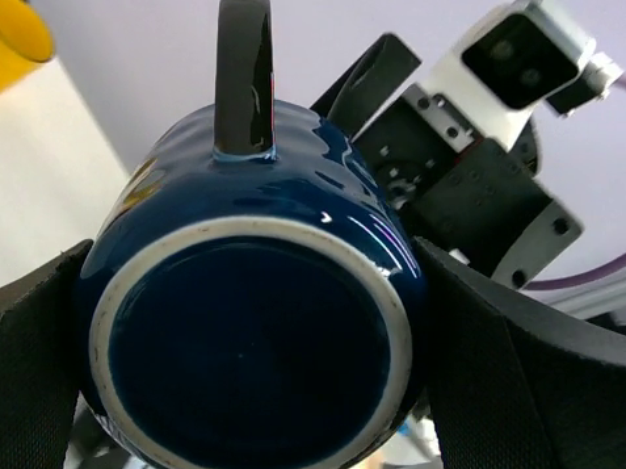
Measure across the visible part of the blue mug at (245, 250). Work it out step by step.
Actual size ≈ 7.3 cm
Endpoints: (126, 187), (422, 343)
Size in the image = √((422 - 126)² + (343 - 187)²) = 335 px
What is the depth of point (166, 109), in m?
0.794
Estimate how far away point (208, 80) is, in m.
0.765
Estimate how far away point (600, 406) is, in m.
0.061
